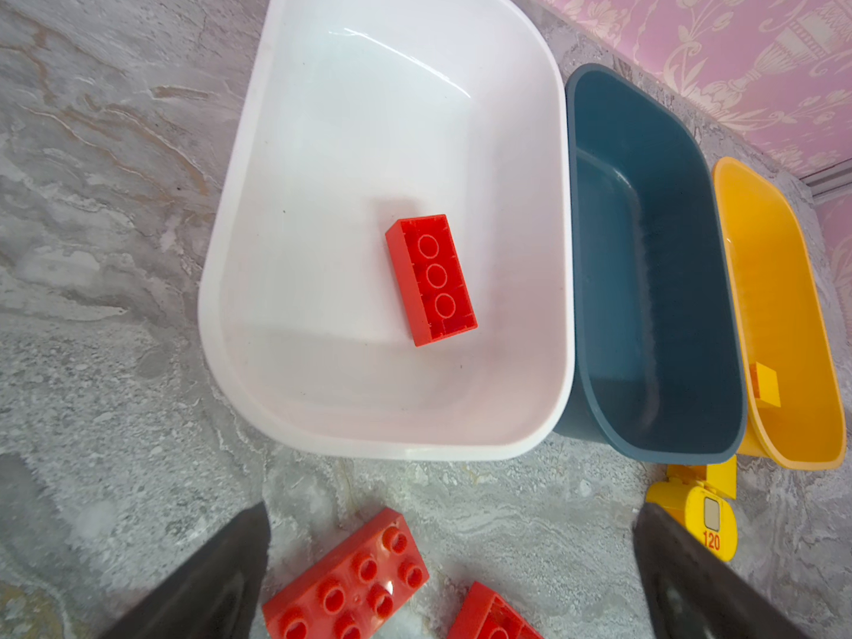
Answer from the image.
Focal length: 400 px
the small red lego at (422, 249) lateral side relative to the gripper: Left.
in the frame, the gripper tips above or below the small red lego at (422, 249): Below.
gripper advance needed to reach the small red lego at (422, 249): 152 millimeters.
